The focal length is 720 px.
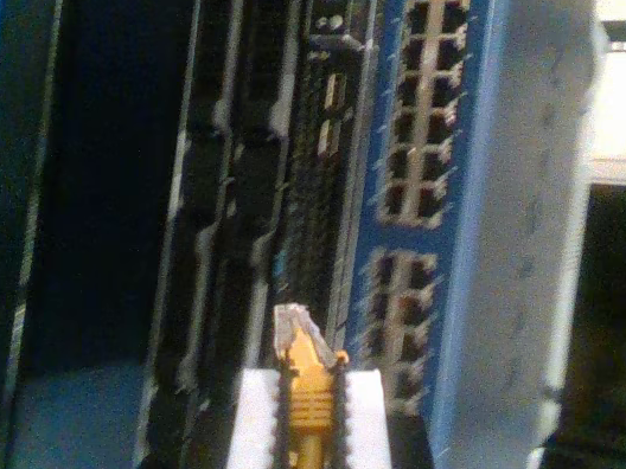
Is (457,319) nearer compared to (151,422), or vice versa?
(457,319)

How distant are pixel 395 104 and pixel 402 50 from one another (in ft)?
0.07

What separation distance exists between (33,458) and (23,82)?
208 millimetres

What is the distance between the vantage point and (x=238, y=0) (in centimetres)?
29.5

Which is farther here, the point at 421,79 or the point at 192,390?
the point at 192,390

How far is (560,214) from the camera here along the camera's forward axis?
448mm

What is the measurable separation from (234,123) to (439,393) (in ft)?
0.45

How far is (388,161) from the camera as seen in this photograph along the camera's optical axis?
11.06 inches

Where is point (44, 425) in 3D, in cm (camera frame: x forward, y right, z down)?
(41.3, -15.2, 10.8)

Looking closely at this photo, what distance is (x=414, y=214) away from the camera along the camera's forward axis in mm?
278

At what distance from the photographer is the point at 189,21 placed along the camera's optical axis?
0.32 meters

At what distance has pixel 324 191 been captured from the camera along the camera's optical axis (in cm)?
28.7

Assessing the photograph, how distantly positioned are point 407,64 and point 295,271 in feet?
0.30

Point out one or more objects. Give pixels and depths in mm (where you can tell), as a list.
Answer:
- plug (291, 329)
- blue switch (471, 185): 272 mm
- cable (307, 404)

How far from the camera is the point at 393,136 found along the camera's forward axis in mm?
279

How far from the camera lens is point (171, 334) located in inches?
12.44

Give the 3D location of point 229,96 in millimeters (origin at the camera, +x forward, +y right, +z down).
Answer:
(303, -35, -58)
